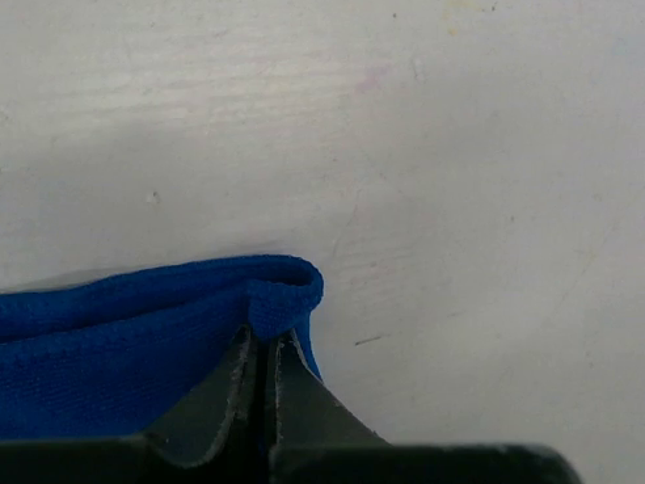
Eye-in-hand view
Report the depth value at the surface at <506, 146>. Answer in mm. Around 177 mm.
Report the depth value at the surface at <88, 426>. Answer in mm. Around 139 mm.
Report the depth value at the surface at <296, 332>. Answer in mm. Around 146 mm.
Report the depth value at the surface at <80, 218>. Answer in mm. Around 135 mm.
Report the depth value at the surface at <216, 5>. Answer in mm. Around 139 mm.
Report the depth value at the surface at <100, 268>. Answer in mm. Around 138 mm.
